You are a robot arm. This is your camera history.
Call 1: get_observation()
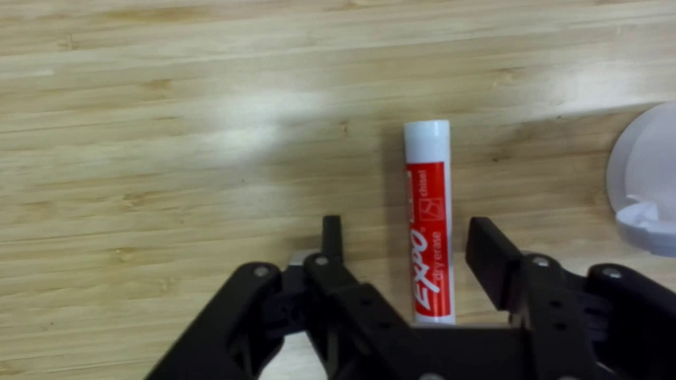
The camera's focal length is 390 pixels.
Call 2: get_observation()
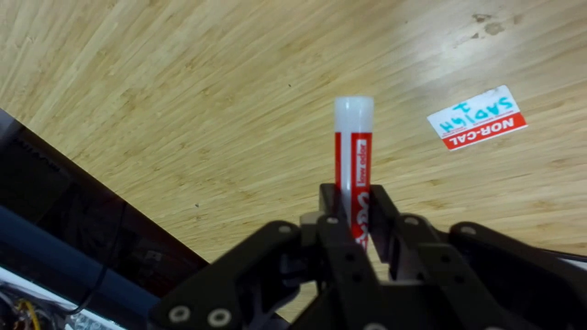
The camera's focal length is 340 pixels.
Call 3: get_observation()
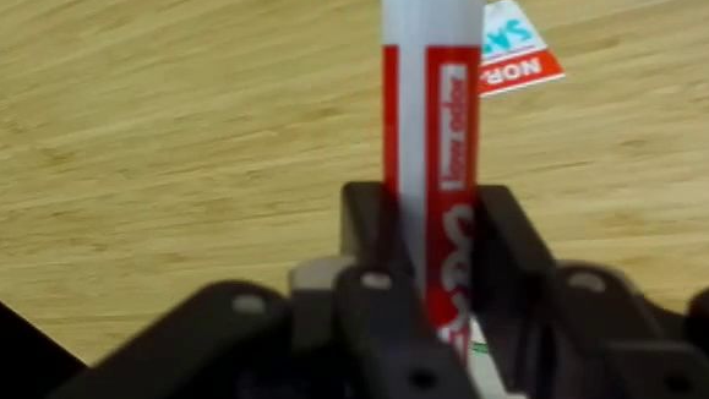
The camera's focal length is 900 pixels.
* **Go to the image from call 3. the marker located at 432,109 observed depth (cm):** 15.5
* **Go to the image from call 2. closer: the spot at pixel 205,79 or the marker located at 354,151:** marker located at 354,151
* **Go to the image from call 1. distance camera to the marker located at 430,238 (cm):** 15.2
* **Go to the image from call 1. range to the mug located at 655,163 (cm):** 14.7
